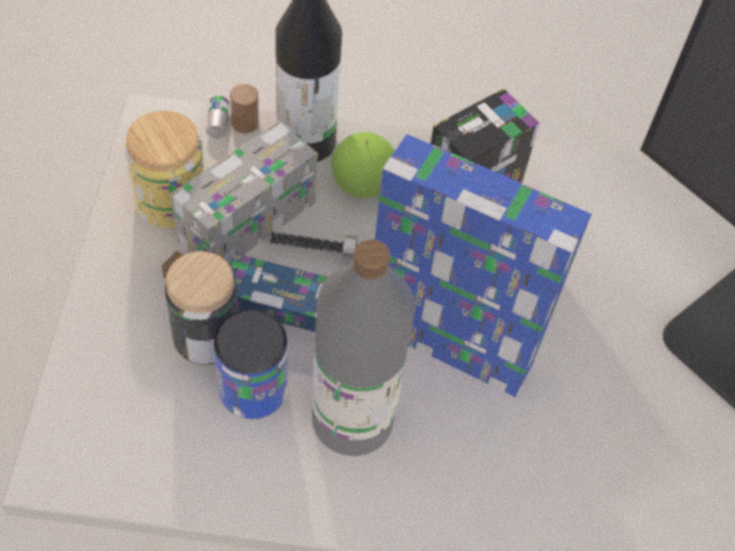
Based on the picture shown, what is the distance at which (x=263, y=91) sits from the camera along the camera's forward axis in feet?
7.46

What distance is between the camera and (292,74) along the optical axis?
123.4 centimetres

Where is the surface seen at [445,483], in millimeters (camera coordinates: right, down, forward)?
(80, 216, 1139)

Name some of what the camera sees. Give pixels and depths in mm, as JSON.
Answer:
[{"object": "bolt", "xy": [317, 243], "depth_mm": 1271}, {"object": "cylinder", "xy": [245, 108], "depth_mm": 1341}, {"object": "bottle", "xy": [361, 351], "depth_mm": 963}]

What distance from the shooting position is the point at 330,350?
0.99 m

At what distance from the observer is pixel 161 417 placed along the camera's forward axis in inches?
45.64

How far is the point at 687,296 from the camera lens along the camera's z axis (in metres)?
1.29

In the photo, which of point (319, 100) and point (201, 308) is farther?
point (319, 100)

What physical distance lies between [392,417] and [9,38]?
61.84 inches

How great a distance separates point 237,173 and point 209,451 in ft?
1.02

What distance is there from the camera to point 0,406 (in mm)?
1843

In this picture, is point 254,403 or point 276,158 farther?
point 276,158

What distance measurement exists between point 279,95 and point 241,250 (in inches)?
7.40

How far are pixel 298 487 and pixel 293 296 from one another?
0.700 feet

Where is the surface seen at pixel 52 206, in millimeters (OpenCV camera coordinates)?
(-604, -133, 2079)

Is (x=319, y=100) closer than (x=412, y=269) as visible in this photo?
No

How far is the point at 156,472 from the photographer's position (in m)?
1.12

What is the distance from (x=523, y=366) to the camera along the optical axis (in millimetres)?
1144
